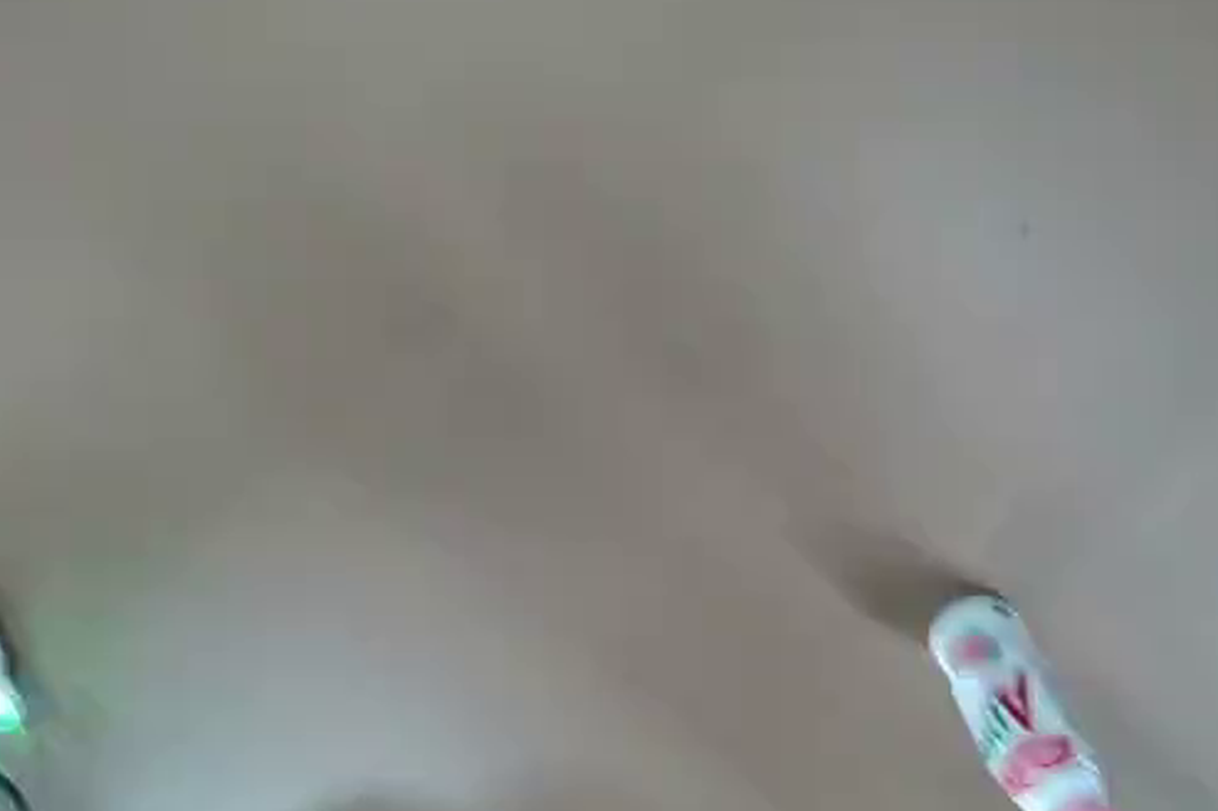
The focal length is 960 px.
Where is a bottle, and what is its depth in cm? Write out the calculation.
Pixel: (1043, 765)
Endpoints: (984, 762), (1066, 717)
Size in the image = sqrt((1066 - 984)^2 + (762 - 717)^2) = 94 px
Physical size: about 5.8 cm
Distance from the camera = focal length * physical size / size in the image = 960 * 5.8 / 94 = 59.2 cm
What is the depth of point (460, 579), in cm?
65.4
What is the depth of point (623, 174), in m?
0.508
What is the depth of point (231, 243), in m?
0.513
